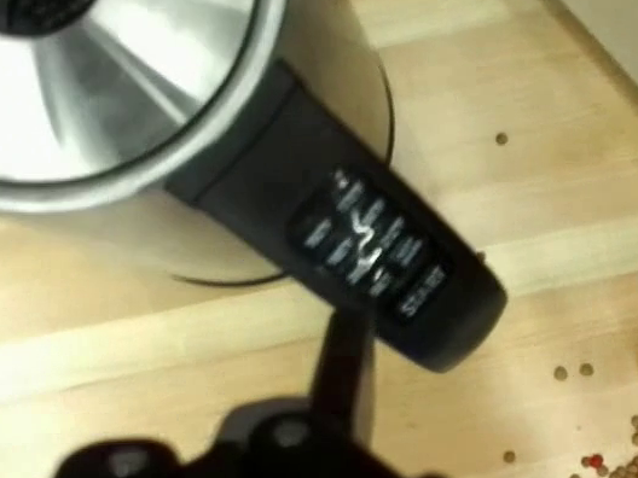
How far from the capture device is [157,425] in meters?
0.439

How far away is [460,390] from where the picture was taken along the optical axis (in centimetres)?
42.5

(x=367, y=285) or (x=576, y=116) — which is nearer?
(x=367, y=285)

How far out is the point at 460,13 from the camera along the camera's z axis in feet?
1.458

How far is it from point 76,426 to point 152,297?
2.78 inches

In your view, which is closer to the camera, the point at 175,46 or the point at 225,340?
the point at 175,46

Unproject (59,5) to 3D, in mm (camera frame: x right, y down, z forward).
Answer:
(-59, -54, 217)

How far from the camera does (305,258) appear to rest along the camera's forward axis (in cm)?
21.7

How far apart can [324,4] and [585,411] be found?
0.259 meters

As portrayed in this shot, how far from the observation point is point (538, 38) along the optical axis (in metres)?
0.439

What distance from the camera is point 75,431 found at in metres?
0.444

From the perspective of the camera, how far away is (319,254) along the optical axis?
0.716ft

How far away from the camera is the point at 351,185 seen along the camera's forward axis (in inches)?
8.65

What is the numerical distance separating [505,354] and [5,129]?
27.4cm

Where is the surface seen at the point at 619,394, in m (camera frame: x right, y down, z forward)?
(0.146, 0.076, 0.417)

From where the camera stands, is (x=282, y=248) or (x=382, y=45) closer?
(x=282, y=248)

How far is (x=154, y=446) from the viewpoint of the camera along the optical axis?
0.115 meters

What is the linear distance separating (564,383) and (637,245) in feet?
0.254

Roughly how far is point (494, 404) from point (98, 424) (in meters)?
0.190

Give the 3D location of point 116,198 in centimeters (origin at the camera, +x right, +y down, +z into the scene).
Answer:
(-4.6, -0.9, 21.5)
